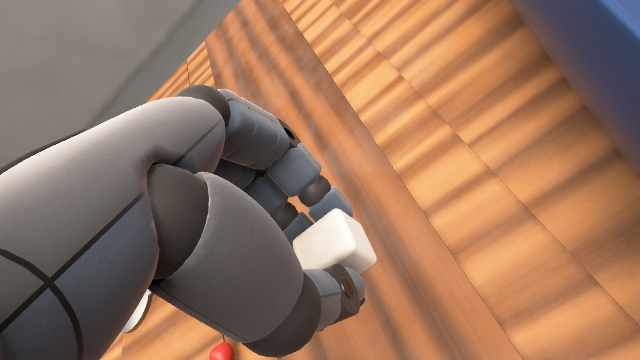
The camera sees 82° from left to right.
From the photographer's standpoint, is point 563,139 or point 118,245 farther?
point 563,139

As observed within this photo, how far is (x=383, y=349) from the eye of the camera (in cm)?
27.8

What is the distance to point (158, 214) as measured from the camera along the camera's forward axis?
6.6 cm

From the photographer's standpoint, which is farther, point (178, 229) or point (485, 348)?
point (485, 348)

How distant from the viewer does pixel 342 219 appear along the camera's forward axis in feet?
0.471

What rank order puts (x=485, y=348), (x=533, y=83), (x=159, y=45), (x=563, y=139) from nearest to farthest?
(x=485, y=348), (x=563, y=139), (x=533, y=83), (x=159, y=45)

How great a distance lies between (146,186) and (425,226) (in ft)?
0.867

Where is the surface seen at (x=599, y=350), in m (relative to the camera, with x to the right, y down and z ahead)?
(0.156, 0.095, 0.207)

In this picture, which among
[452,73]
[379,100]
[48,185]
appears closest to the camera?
[48,185]

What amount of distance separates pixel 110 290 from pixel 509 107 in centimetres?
31.8

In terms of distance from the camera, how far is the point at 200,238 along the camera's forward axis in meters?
0.070

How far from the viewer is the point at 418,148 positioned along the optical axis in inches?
13.42

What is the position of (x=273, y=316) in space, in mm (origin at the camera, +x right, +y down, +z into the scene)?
(-10, 30, 83)

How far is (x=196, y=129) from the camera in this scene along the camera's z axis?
90 mm

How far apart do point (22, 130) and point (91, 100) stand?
20.10 inches

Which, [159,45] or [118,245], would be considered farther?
[159,45]

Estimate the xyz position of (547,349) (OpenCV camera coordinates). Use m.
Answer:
(0.135, 0.101, 0.221)

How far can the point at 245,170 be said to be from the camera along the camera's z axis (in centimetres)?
14.3

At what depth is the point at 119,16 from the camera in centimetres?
225.9

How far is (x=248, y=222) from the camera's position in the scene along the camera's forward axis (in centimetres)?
7.7

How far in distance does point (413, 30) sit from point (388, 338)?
1.043 feet

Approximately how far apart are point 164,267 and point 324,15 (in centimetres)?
54.3

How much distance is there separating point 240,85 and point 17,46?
2389mm
